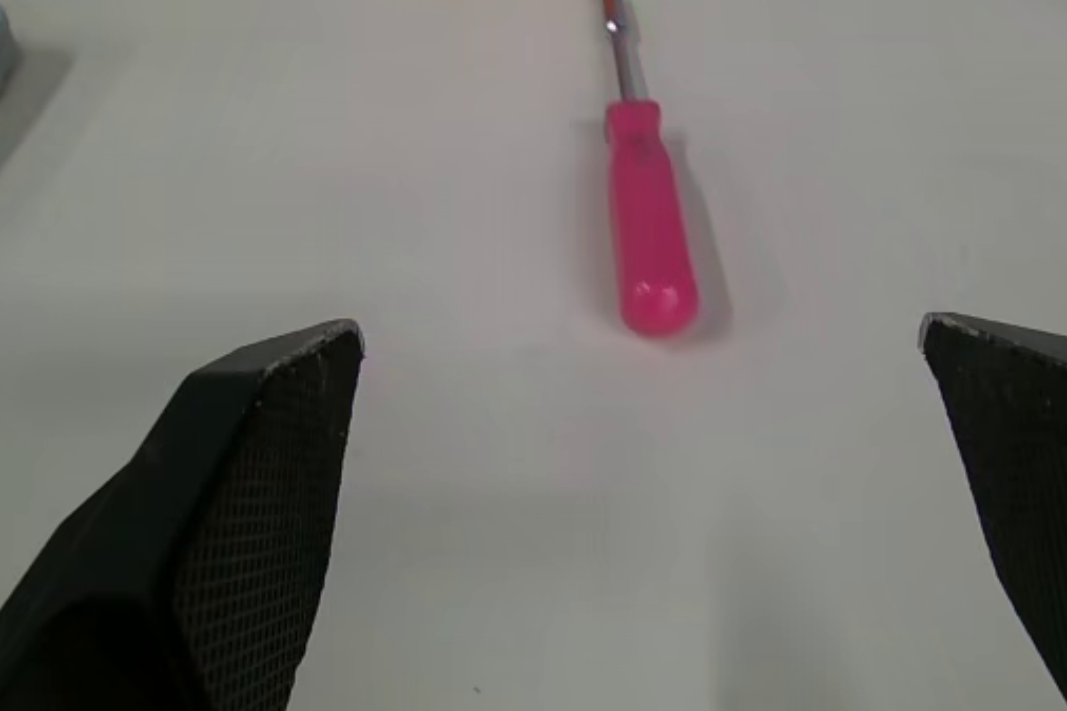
Prompt: Is the width of the pink handle near (661,300) above 1.7 inches? (yes/no)
Response: No.

